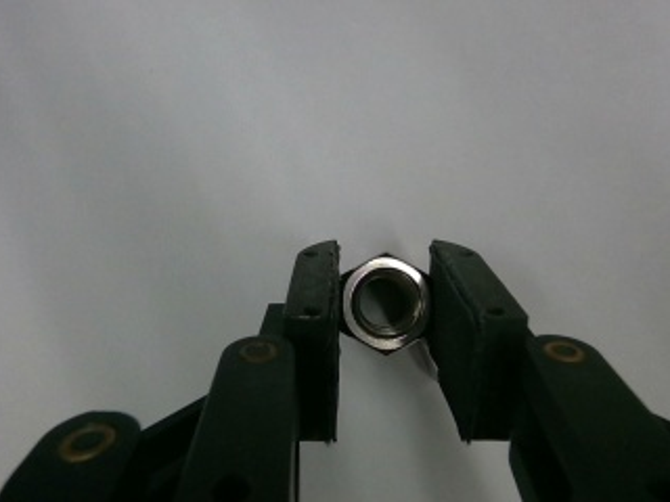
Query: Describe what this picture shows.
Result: A black two-fingered gripper holds a shiny metal hex nut above a plain, pale grey surface.
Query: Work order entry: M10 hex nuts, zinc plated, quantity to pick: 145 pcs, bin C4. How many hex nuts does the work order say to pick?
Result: The work order says to pick 145 pcs.
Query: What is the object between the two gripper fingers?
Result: A metal hex nut
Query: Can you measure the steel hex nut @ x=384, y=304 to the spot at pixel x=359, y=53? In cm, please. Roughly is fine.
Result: 8 cm
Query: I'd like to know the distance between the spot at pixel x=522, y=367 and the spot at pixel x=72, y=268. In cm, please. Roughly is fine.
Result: 12 cm
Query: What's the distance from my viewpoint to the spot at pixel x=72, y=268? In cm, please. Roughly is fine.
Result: 12 cm
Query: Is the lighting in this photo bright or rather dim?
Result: The lighting is rather dim, with a grey cast over the background.
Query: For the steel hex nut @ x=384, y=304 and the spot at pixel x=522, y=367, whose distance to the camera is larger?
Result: the steel hex nut @ x=384, y=304
